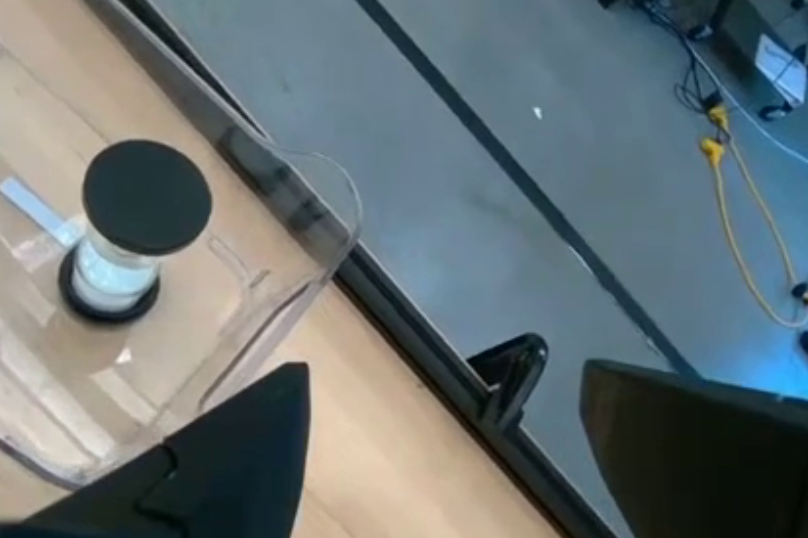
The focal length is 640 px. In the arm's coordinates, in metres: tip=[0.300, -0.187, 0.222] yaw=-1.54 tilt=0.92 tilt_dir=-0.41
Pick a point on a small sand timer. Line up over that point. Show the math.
Small sand timer: pixel (147, 190)
Going straight down, the gripper lands at: (169, 512)
Gap right in the picture ≈ -0.045 m
Gap up in the picture ≈ 0.104 m
Picture right, in the arm's axes = (cos(yaw), sin(yaw)) = (cos(-1.54), sin(-1.54)) = (0.031, -1.000)
Picture up, in the arm's axes = (-sin(yaw), cos(yaw)) = (1.000, 0.031)
Move = gap right × picture right + gap up × picture up = -0.045 × (0.031, -1.000) + 0.104 × (1.000, 0.031) = (0.103, 0.048) m
New position = tip + move = (0.300, -0.187) + (0.103, 0.048) = (0.403, -0.139) m
Distance to move = √(0.103² + 0.048²) = 0.114 m
Lined up already (within 0.02 m)? 0.114 ≥ 0.02, so no
